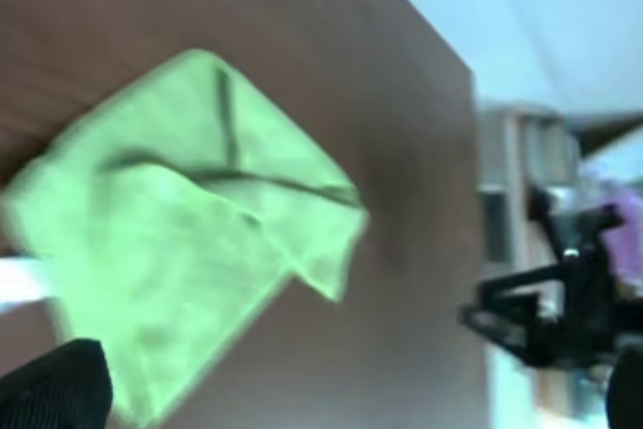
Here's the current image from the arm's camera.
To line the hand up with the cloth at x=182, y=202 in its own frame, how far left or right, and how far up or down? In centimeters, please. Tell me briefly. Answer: You'd move 10.7 cm to the left and 9.5 cm down.
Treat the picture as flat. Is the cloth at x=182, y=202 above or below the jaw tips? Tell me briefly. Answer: In the picture, the cloth at x=182, y=202 is above the jaw tips.
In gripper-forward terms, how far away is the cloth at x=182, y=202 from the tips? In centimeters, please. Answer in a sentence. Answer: For the fingertips to be even with the cloth at x=182, y=202, the arm must advance 23.2 cm.
